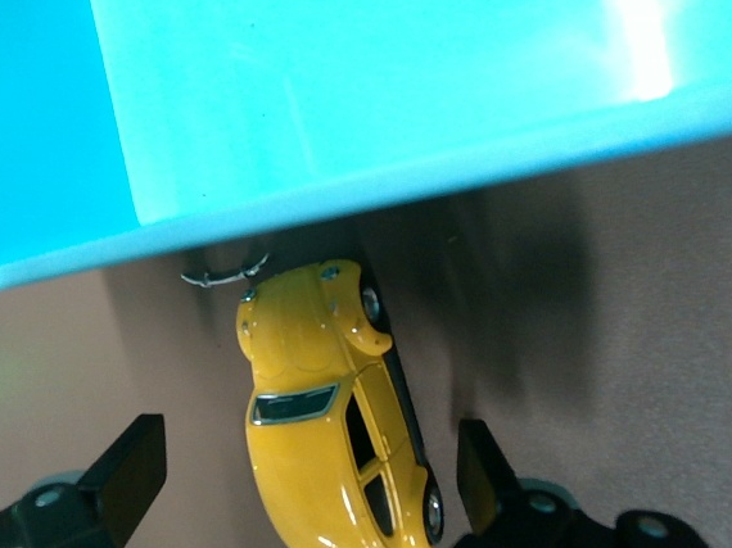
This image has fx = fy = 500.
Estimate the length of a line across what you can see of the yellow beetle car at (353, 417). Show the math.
Physical span ~ 5.3 cm
Endpoints: (250, 449), (410, 400)
Span in pixels = sqrt((410 - 250)**2 + (449 - 400)**2) = 167 px
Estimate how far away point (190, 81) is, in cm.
17.7
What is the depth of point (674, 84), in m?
0.121
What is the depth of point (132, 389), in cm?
21.5
